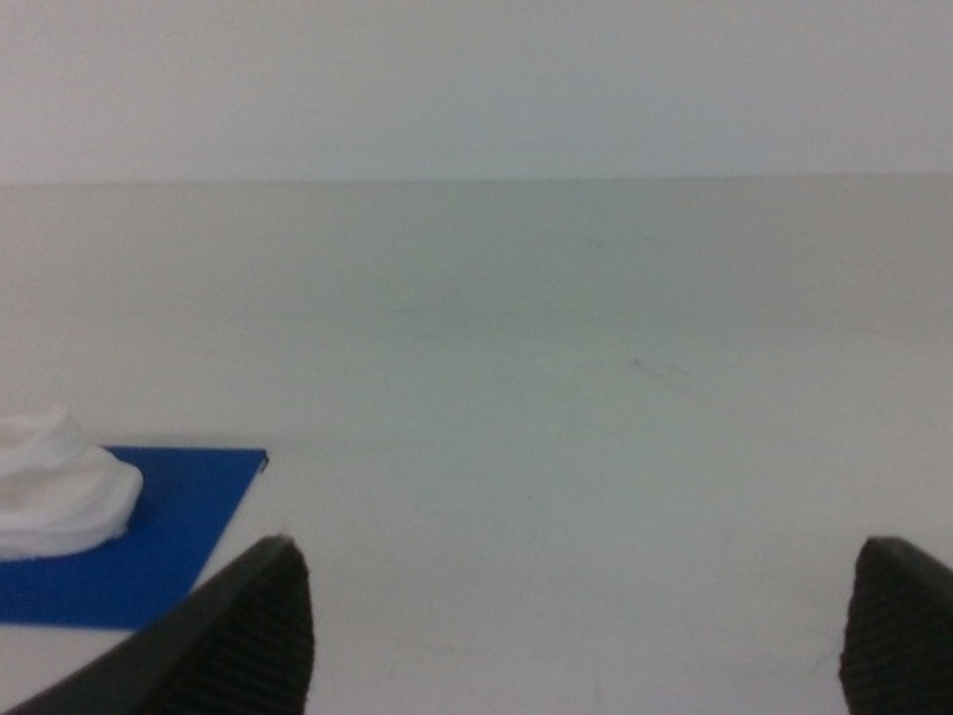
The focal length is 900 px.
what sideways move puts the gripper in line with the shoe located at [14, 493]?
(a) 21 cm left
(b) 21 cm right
(a)
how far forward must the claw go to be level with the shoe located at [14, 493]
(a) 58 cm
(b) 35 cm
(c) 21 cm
(c)
